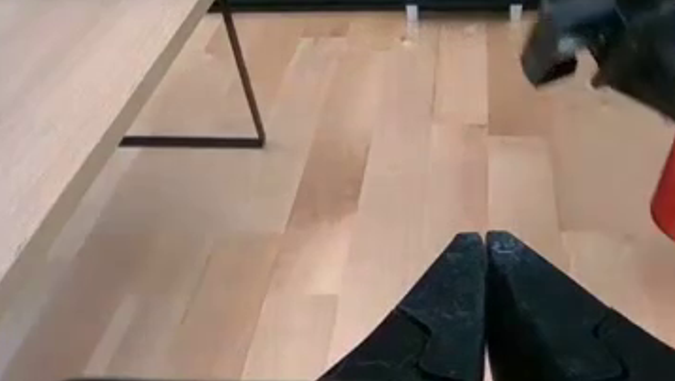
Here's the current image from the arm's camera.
Question: I wonder if the spot at (419, 61) is further away from the camera than the spot at (268, 217).
Answer: yes

Question: Tell me the distance between the spot at (621, 231) and the spot at (310, 183). In inches, please.
Answer: 8.8 inches

Question: i need the depth for the spot at (464, 221)
In inches, please.
Answer: 16.4 inches

Question: Find the depth of the spot at (438, 187). In inches, please.
Answer: 17.5 inches

Question: Who's farther from the camera here, the spot at (621, 231) or the spot at (534, 27)?
Answer: the spot at (621, 231)

Question: the camera and the spot at (310, 183) less than 8 inches apart?
Answer: no

